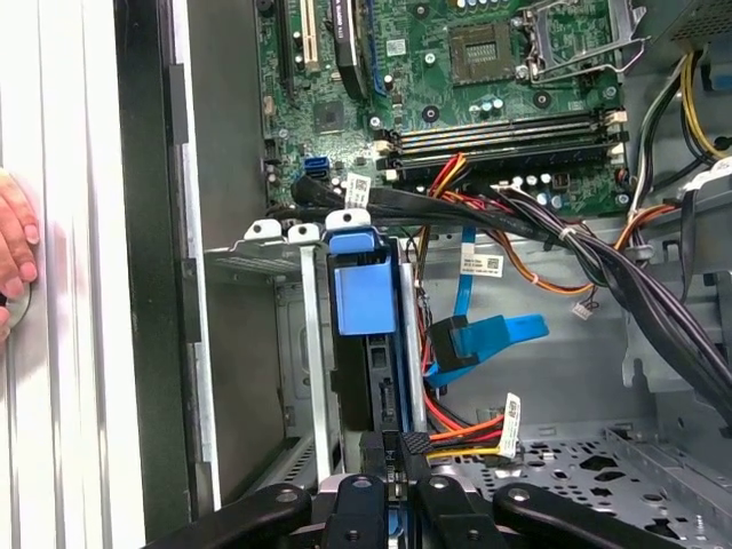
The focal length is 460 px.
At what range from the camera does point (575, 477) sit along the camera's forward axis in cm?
24.5

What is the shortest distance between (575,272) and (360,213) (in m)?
0.197

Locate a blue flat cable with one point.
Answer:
[492,336]

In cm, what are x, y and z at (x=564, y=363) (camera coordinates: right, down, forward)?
(13.9, 5.8, 31.2)

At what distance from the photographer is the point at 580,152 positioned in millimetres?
281

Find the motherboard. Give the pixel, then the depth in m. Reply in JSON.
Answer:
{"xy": [480, 69], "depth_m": 0.309}

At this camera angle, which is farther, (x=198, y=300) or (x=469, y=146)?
(x=469, y=146)

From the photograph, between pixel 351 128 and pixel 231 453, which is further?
pixel 351 128

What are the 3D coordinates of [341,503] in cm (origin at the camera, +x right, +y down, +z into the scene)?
(-0.5, 5.0, 10.1)

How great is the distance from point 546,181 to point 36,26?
43.2 cm

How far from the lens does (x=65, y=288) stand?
365 millimetres

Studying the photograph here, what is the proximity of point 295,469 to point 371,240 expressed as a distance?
0.148 m

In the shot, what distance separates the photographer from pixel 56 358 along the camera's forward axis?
36.4cm

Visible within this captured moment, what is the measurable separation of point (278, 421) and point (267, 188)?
160 mm

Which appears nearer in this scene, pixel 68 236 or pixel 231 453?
pixel 231 453

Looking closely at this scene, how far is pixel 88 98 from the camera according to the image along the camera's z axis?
37.2 cm

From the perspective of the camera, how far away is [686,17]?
0.803 ft

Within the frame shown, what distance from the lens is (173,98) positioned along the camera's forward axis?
0.567 feet

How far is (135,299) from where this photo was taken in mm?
167
